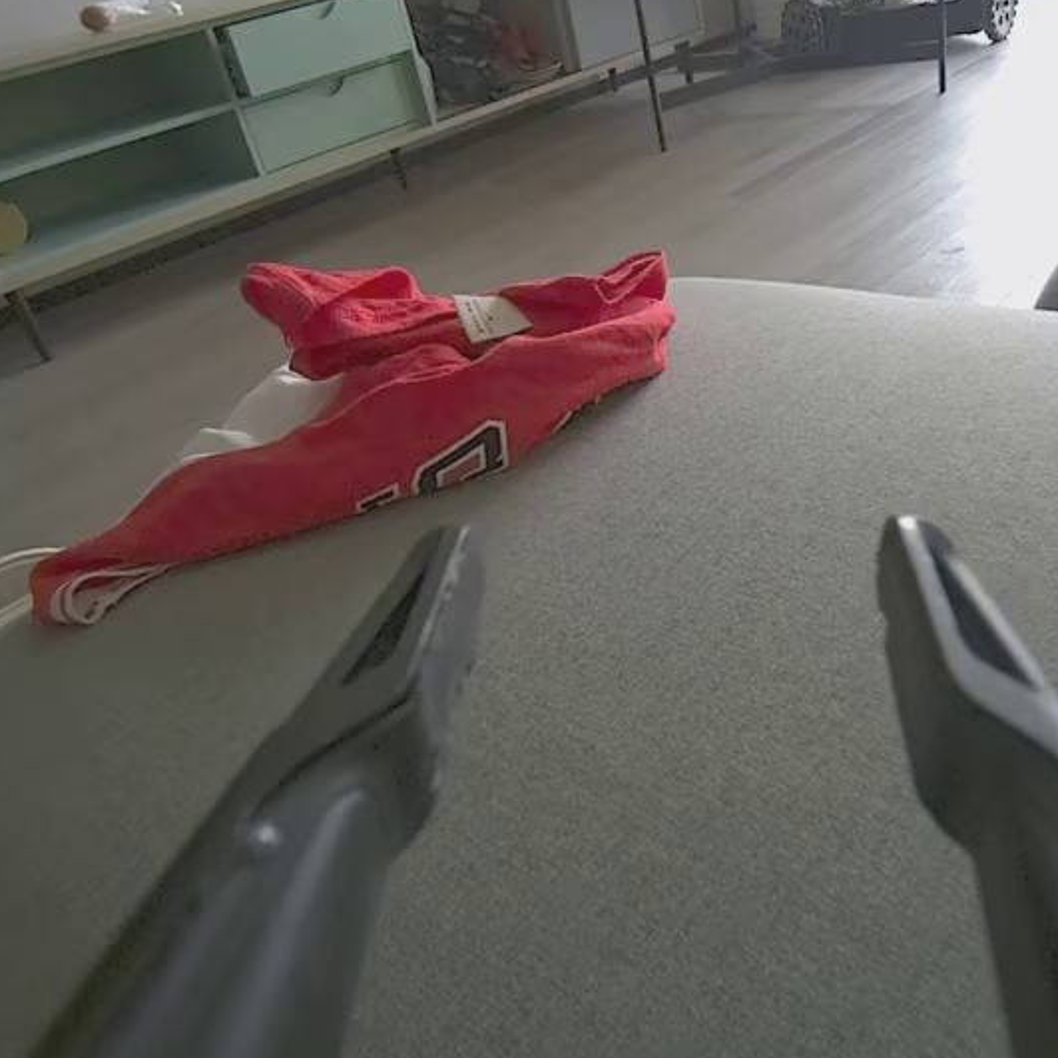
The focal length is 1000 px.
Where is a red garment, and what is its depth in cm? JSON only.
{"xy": [445, 409], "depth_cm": 38.2}
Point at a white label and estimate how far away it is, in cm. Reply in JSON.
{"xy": [489, 319], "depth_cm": 43.2}
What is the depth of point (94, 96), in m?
1.910
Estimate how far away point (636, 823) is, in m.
0.234
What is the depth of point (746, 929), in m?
0.206
